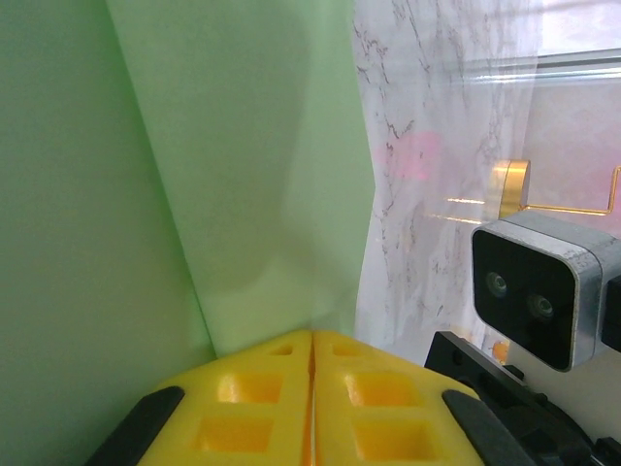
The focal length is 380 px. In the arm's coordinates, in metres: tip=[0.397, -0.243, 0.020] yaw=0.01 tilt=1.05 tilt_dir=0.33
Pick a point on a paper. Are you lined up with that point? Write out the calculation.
Paper: at (243, 175)
Spot straight below the gripper: (282, 339)
Gap right in the image ≈ -0.015 m
Gap up in the image ≈ 0.044 m
Image right, in the arm's axes = (cos(yaw), sin(yaw)) = (cos(0.01), sin(0.01)) = (1.000, 0.010)
Image up, in the arm's axes = (-sin(yaw), cos(yaw)) = (-0.010, 1.000)
Move = gap right × image right + gap up × image up = -0.015 × (1.000, 0.010) + 0.044 × (-0.010, 1.000) = (-0.015, 0.044) m
Goal = tip + move = (0.397, -0.243) + (-0.015, 0.044) = (0.382, -0.199) m
Distance to move = √((-0.015)² + 0.044²) = 0.046 m
Lined up (within 0.02 m)? 0.046 ≥ 0.02, so no
